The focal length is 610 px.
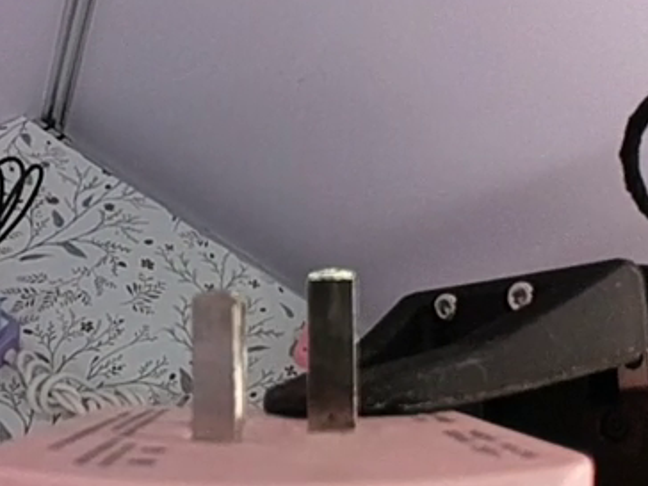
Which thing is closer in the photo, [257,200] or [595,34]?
[595,34]

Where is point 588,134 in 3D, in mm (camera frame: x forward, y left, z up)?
(622, -293, 117)

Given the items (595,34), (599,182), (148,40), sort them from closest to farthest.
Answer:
(595,34) → (599,182) → (148,40)

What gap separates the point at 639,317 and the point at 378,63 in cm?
59.6

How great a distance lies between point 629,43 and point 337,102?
0.34 metres

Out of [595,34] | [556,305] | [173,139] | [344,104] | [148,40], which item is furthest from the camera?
[173,139]

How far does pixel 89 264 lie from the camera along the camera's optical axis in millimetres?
655

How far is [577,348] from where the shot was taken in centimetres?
11.2

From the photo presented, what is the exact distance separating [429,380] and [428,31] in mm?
597

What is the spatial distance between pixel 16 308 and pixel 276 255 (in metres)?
0.37

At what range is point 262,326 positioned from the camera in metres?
0.70

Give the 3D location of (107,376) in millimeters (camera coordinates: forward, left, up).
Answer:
(557, 209, -132)

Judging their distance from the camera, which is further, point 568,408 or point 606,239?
point 606,239

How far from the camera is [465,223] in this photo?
72.2 centimetres

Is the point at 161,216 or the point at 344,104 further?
the point at 161,216

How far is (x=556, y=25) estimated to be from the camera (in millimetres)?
583

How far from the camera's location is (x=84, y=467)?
0.05m

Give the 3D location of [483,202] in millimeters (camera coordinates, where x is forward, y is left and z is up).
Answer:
(701, -188, 47)

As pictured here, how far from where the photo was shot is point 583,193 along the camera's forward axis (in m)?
0.65

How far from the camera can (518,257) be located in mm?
716

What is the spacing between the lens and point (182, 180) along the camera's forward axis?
33.11 inches

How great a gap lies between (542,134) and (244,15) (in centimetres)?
37.7

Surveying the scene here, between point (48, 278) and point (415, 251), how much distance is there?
0.44 metres
